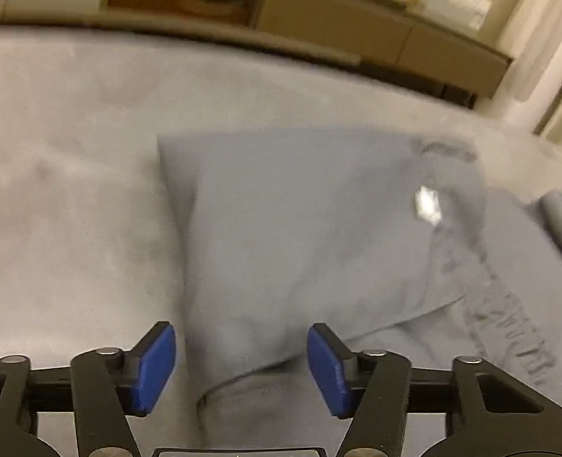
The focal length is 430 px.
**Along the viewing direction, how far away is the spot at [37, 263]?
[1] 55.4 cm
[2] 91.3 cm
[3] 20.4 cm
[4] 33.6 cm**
3

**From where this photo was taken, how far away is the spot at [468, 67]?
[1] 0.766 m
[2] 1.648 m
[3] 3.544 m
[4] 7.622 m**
2

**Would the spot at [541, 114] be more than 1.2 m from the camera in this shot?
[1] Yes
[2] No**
1

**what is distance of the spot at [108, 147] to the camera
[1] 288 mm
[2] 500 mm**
1

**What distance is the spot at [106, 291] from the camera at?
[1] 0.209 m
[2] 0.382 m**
1

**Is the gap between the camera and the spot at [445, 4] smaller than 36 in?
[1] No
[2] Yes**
1

